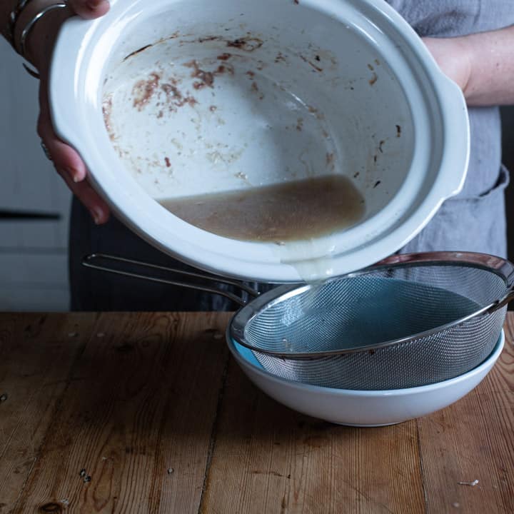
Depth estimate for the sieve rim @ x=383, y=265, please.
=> The camera sees the sieve rim @ x=383, y=265 at a depth of 31.8 inches.
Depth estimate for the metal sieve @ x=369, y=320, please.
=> The camera sees the metal sieve @ x=369, y=320 at a depth of 31.5 inches.
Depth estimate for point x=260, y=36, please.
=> The camera sees point x=260, y=36 at a depth of 28.0 inches.
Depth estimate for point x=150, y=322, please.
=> The camera sees point x=150, y=322 at a depth of 32.4 inches.
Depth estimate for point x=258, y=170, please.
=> The camera sees point x=258, y=170 at a depth of 29.1 inches.
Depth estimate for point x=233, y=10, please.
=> The camera sees point x=233, y=10 at a depth of 26.9 inches.
